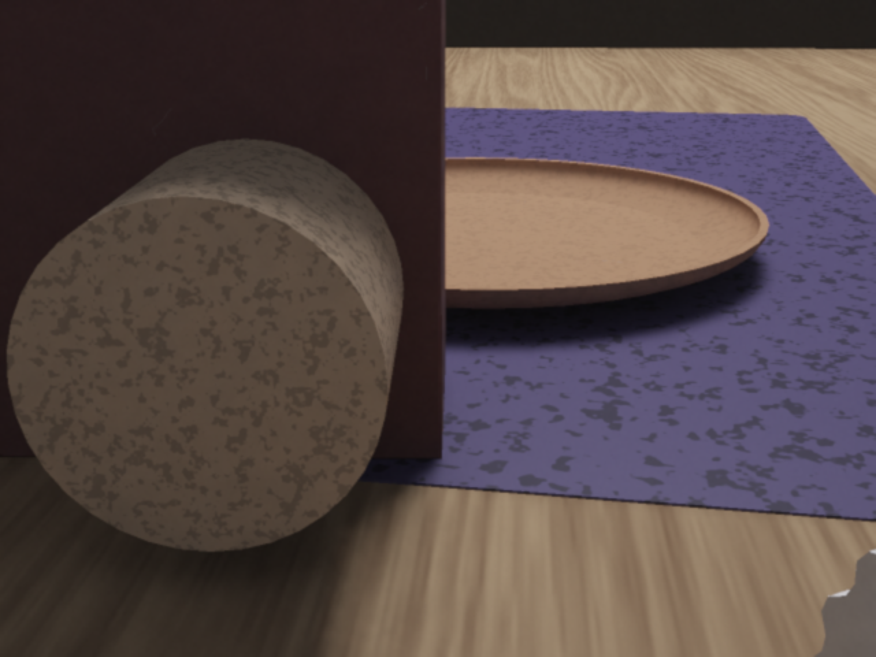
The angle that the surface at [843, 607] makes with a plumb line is 0°.
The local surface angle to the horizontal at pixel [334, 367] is 90°.
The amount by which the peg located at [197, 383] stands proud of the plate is 1.4 inches.
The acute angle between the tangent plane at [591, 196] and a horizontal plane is 11°.
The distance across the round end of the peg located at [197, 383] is 1.7 inches.
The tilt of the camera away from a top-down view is 71°.
